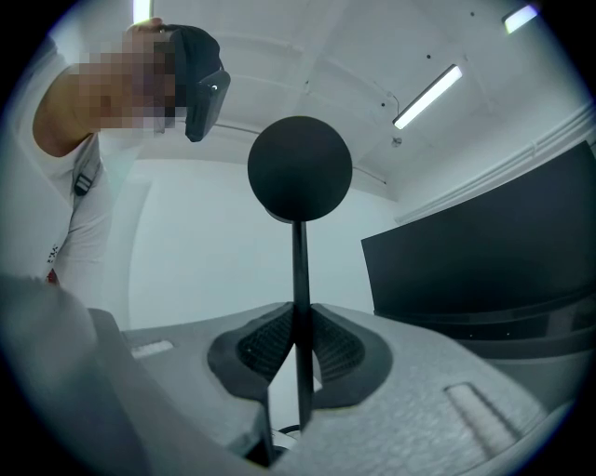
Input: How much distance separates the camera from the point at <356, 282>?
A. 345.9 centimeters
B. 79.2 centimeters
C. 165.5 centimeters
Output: C. 165.5 centimeters
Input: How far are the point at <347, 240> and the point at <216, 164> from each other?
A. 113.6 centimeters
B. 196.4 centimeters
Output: B. 196.4 centimeters
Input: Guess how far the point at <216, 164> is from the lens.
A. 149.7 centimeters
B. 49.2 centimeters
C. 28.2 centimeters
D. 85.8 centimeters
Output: A. 149.7 centimeters
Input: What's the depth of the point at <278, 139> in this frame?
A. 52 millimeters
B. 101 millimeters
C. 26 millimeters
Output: B. 101 millimeters
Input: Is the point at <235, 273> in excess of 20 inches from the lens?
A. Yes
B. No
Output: A. Yes
